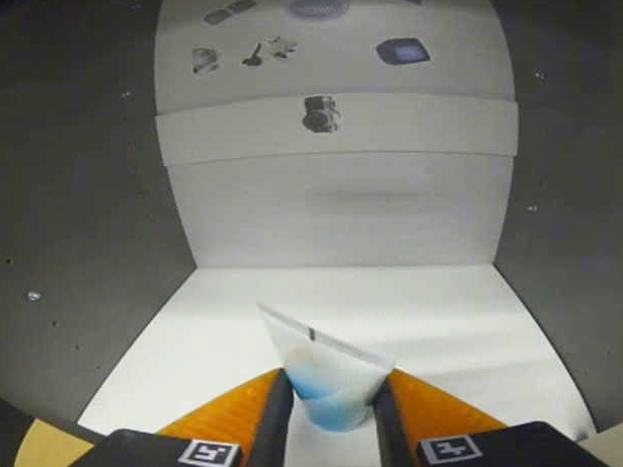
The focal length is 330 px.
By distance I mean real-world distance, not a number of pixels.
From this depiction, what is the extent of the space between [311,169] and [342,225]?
7.7cm

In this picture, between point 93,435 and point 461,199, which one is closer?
point 93,435

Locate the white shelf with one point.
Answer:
(443, 318)

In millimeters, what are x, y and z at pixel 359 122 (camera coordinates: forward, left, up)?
(298, -44, 122)

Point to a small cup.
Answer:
(325, 379)

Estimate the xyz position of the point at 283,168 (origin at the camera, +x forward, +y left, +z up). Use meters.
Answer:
(0.331, 0.029, 0.076)

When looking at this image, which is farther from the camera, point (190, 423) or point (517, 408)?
point (517, 408)

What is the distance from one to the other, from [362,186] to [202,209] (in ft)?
0.588

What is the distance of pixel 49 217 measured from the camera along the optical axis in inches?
7.46

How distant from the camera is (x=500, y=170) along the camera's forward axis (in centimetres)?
30.0

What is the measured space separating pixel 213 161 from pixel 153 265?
14.0 centimetres

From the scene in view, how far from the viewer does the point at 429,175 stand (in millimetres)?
316

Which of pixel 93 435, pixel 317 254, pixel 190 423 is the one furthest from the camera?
pixel 317 254

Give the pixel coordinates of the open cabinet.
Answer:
(27, 217)

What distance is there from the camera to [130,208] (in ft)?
0.942

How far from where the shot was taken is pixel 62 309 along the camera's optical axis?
7.70 inches

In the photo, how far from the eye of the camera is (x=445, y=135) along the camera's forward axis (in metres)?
0.293

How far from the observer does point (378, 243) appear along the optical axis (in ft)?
1.191

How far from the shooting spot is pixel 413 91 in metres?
0.279

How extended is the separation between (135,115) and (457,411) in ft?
1.179

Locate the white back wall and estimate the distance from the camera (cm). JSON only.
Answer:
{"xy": [341, 207], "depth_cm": 34.6}
